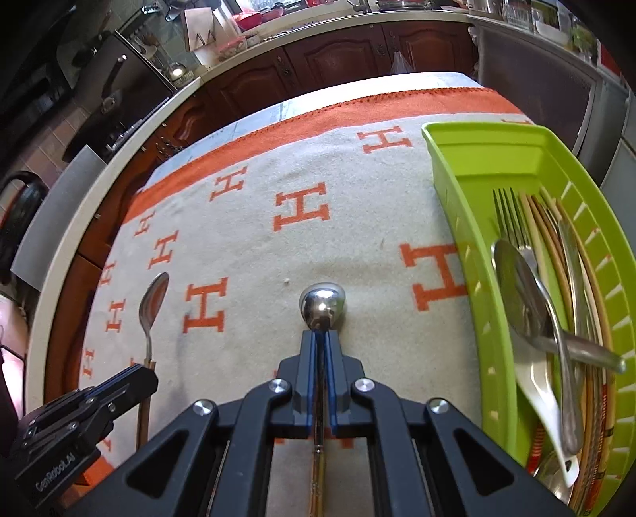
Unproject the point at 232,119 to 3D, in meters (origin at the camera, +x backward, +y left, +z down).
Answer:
(-0.842, 0.371, -0.665)

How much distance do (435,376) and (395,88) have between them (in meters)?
0.363

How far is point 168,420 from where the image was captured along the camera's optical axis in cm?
13.9

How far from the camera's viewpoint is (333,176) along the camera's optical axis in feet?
0.648

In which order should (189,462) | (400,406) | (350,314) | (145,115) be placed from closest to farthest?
(189,462) → (400,406) → (350,314) → (145,115)

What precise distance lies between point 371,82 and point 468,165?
0.897 ft

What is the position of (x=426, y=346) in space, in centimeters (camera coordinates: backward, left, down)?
(-11.5, -5.6, 3.8)

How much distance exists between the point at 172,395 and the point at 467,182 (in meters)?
0.280

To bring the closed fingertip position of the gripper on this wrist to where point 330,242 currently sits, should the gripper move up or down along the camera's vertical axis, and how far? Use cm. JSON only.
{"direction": "up", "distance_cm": 5.8}

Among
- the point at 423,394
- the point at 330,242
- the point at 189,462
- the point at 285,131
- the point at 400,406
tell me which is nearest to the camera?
the point at 189,462

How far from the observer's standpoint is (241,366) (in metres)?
0.144

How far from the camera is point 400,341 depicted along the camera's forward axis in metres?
0.121

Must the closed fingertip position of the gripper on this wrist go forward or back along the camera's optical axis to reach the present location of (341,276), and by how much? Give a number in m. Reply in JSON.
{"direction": "forward", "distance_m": 0.021}

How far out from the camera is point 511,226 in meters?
0.120

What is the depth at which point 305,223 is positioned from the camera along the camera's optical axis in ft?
0.596

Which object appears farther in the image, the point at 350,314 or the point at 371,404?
the point at 350,314

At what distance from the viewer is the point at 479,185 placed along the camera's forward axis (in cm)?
14.4

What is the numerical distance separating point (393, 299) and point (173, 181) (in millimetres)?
377

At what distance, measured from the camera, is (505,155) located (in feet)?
0.420

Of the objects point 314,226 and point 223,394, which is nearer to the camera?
point 223,394

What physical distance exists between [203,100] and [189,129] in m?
0.193

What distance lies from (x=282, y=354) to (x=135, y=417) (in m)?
0.173

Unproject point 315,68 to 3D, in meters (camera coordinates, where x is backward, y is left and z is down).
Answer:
(-0.668, 0.014, -0.767)

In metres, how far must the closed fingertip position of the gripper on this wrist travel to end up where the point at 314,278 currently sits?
0.043

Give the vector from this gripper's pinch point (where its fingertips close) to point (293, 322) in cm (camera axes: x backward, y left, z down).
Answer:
(-1.8, 1.7, -0.7)

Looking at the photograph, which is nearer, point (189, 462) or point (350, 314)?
point (189, 462)

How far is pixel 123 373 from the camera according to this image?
102mm
